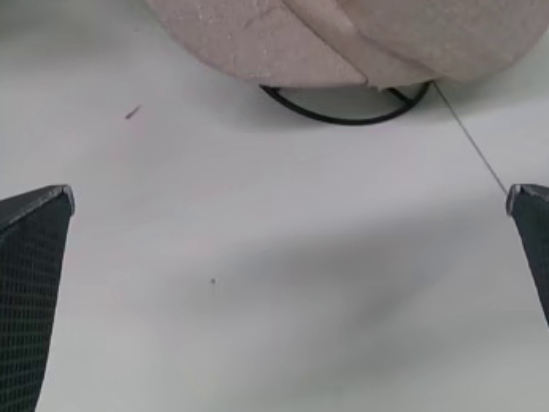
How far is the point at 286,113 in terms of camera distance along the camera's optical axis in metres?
0.35

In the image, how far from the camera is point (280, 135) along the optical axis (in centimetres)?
34.4

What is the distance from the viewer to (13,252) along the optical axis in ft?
0.24

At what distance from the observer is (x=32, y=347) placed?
8.2 cm

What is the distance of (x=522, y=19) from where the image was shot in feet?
0.94

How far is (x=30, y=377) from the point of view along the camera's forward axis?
8.1 cm

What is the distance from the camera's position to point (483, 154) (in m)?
0.36

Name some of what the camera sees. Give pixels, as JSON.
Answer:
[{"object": "hat stand", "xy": [343, 108]}]

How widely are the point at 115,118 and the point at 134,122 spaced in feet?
0.04

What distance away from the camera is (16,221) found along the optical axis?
78 mm

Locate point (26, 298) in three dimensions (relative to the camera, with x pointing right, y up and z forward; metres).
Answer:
(-0.032, -0.012, 0.079)

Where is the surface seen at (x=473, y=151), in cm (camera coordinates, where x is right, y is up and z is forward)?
(11.1, 3.1, 36.5)
